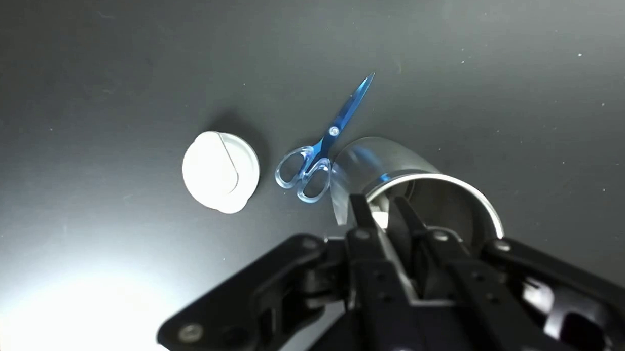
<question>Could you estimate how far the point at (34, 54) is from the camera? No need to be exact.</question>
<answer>approx. 423 millimeters</answer>
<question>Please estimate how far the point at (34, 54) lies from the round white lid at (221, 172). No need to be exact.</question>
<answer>approx. 250 millimeters</answer>
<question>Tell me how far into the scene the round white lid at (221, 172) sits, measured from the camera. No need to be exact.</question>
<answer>approx. 419 millimeters</answer>
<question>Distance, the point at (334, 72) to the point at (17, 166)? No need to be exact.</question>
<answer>approx. 393 millimeters</answer>
